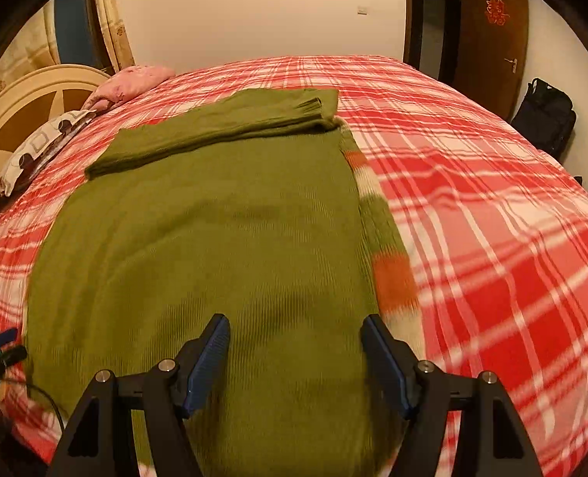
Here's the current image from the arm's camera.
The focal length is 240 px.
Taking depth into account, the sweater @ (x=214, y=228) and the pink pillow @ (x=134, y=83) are 1337 mm apart.
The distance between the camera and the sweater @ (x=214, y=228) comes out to 168 mm.
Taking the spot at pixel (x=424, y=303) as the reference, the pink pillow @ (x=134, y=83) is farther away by 733 mm.
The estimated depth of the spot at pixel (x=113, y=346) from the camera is 114 mm.
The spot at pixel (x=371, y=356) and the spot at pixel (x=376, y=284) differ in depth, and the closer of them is the spot at pixel (x=371, y=356).
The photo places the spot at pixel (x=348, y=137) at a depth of 244 mm.
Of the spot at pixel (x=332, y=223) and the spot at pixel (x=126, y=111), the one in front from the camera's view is the spot at pixel (x=332, y=223).
